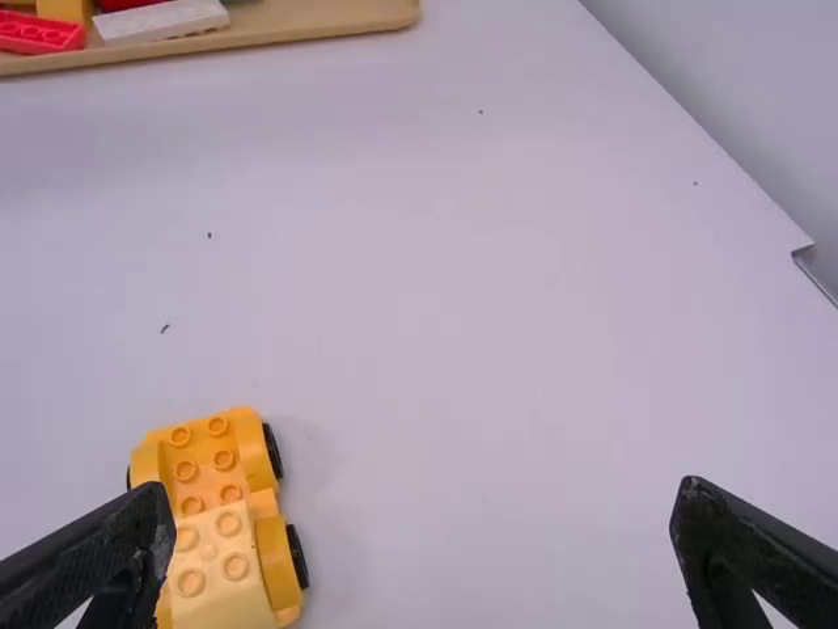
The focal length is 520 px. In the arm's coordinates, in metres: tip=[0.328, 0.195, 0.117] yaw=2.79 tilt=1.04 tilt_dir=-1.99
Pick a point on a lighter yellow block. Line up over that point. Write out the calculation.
Lighter yellow block: pixel (216, 565)
Going straight down, the gripper lands at: (385, 594)
Error right in the picture ≈ -0.065 m
Error up in the picture ≈ 0.005 m
Picture right, in the arm's axes = (cos(yaw), sin(yaw)) = (cos(2.79), sin(2.79)) = (-0.939, 0.344)
Picture up, in the arm's axes = (-sin(yaw), cos(yaw)) = (-0.344, -0.939)
Move = error right × picture right + error up × picture up = -0.065 × (-0.939, 0.344) + 0.005 × (-0.344, -0.939) = (0.059, -0.027) m
Target = tip + move = (0.328, 0.195) + (0.059, -0.027) = (0.387, 0.168) m
Length of the move = √(0.059² + (-0.027)²) = 0.065 m
Lined up before the move (within 0.02 m)? 0.065 ≥ 0.02, so no
